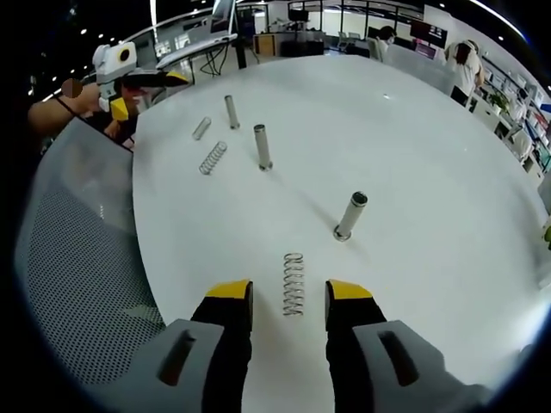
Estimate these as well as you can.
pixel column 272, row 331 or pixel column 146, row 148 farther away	Pixel column 146, row 148
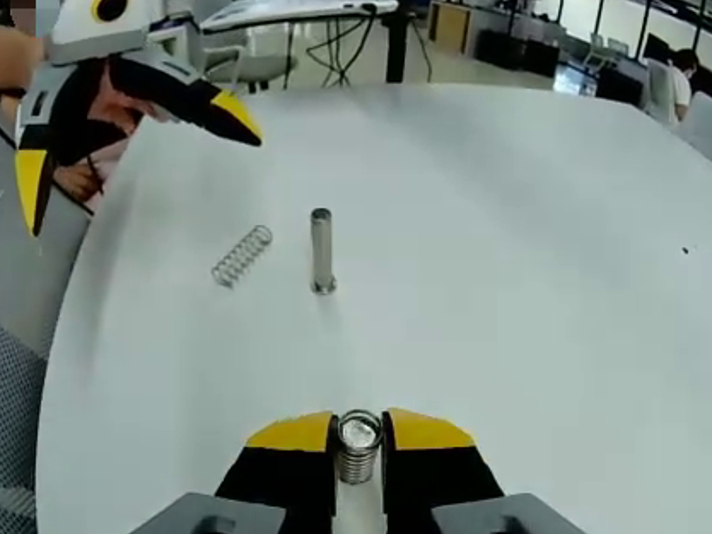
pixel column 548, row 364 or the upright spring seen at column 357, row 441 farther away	Pixel column 548, row 364
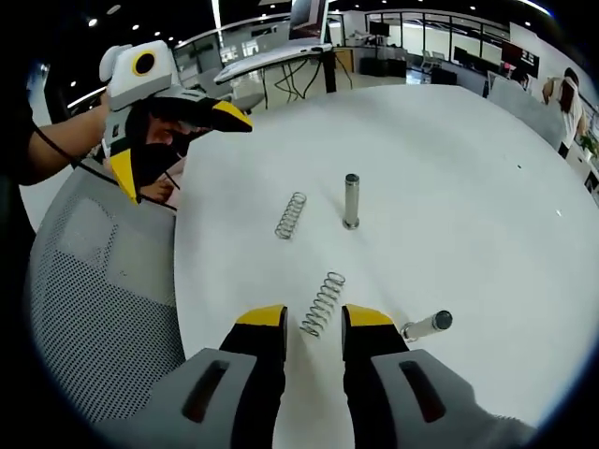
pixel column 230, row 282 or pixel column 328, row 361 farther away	Pixel column 230, row 282
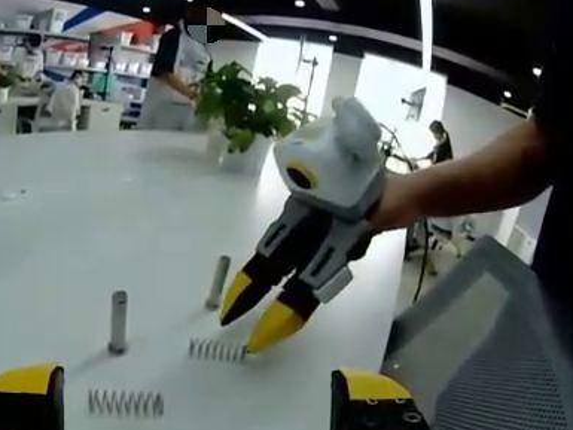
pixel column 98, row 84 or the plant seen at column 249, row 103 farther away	Pixel column 98, row 84
